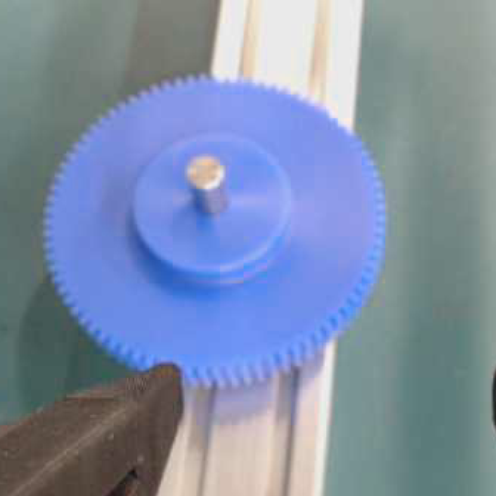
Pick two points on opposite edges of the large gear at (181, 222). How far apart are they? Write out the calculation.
Physical size ≈ 12.7 cm
Edge pixels: (51, 190), (377, 272)
Size in pixels = √((377 − 51)² + (272 − 190)²) = 336 px
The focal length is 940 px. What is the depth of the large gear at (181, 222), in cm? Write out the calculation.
Distance from the camera = focal length × physical size ÷ size in pixels = 940 × 12.7 ÷ 336 = 35.5 cm
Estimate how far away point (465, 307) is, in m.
0.398
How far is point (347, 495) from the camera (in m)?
0.355
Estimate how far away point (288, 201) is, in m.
0.346
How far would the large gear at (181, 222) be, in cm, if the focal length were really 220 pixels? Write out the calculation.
Distance from the camera = focal length × physical size ÷ size in pixels = 220 × 12.7 ÷ 336 = 8.3 cm
